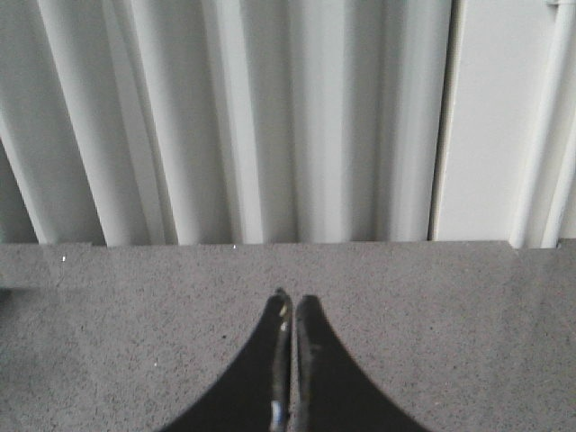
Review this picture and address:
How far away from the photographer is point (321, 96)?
2.080ft

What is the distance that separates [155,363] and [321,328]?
47.9cm

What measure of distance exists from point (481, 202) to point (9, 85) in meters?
0.720

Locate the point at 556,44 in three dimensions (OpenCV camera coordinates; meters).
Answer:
(0.330, -0.202, 0.553)

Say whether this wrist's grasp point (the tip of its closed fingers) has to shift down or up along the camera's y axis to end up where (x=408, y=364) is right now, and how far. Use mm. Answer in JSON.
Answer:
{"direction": "down", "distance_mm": 144}

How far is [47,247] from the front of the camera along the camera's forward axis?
0.752 m

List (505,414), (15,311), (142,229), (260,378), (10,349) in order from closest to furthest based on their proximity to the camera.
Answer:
(260,378) < (505,414) < (10,349) < (15,311) < (142,229)

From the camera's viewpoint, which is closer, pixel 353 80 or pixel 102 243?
pixel 353 80

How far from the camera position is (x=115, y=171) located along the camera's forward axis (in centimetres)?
69.9

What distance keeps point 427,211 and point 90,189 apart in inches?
21.59

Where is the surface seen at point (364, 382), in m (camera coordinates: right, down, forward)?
(0.012, 0.030, 0.076)

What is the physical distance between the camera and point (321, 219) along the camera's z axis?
2.391 feet

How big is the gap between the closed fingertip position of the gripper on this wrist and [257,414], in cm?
5.2

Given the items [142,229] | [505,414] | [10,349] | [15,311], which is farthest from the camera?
[142,229]

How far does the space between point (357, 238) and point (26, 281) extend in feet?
1.697

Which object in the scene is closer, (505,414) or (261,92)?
(505,414)

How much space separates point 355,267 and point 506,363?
0.235 m

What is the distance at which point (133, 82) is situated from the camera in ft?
2.107

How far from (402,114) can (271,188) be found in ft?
0.746

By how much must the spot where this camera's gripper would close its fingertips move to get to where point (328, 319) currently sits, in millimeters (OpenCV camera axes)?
(47, 112, 446)

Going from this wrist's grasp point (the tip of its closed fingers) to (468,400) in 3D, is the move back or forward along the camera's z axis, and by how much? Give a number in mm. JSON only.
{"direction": "forward", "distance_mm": 331}

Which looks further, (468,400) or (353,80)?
(353,80)

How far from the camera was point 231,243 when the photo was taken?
2.538ft

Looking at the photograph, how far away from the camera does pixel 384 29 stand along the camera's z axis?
59.0cm

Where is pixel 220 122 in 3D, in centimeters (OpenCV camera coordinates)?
(-10.9, -12.8, 67.4)

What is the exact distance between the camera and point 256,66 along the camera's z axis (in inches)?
23.99

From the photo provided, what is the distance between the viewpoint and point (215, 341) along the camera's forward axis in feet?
1.772
